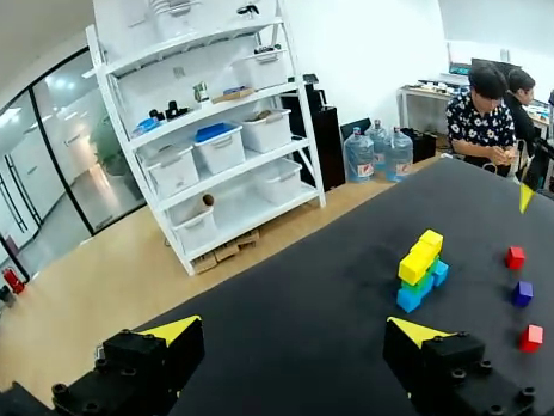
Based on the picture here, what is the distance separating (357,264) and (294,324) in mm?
166

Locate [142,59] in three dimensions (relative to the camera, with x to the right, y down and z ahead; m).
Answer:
(-0.766, -0.854, 1.094)

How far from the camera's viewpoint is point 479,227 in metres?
0.426

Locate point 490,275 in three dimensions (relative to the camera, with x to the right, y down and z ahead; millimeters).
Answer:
(386, 114, 322)

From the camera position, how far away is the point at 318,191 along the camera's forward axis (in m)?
1.865

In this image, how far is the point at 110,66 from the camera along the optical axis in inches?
37.88

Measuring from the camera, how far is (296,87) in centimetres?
148.7

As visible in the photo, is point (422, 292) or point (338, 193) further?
point (338, 193)

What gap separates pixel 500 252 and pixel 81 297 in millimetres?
2624

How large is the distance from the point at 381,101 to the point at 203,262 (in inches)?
89.41

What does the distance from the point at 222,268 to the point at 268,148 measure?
2.727 ft

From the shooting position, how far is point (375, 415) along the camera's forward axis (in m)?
0.214

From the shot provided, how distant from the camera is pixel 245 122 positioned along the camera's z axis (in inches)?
65.91

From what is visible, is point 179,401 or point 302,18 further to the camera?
point 302,18

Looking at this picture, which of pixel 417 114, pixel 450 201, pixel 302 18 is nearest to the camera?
pixel 450 201

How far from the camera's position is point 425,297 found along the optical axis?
34.1 centimetres

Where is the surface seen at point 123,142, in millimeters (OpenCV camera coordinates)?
(-822, -362, 1137)

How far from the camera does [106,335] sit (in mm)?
1259

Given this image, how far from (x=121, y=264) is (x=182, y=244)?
88.4 cm

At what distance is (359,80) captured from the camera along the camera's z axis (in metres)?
2.118

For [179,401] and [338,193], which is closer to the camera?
[179,401]

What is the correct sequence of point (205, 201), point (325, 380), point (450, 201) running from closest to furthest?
point (325, 380) < point (450, 201) < point (205, 201)

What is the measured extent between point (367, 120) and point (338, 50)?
0.763 m
